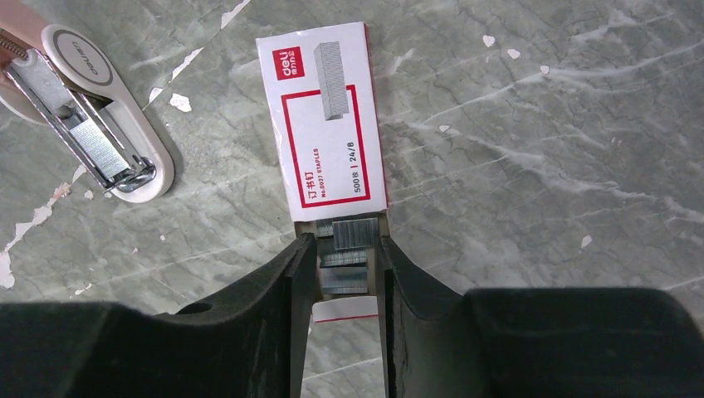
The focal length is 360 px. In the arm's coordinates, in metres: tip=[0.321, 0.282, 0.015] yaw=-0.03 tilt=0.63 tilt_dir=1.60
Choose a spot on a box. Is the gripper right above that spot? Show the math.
Box: pixel (314, 61)
Going straight down, the gripper lands at: (344, 241)
Error right in the picture ≈ -0.009 m
Error up in the picture ≈ 0.070 m
Picture right, in the arm's axes = (cos(yaw), sin(yaw)) = (cos(-0.03), sin(-0.03)) = (1.000, -0.030)
Picture up, in the arm's axes = (-sin(yaw), cos(yaw)) = (0.030, 1.000)
Move = error right × picture right + error up × picture up = -0.009 × (1.000, -0.030) + 0.070 × (0.030, 1.000) = (-0.007, 0.070) m
New position = tip + move = (0.321, 0.282) + (-0.007, 0.070) = (0.314, 0.352) m
Length of the move = √((-0.007)² + 0.070²) = 0.070 m
Lined up (within 0.02 m)? 0.070 ≥ 0.02, so no
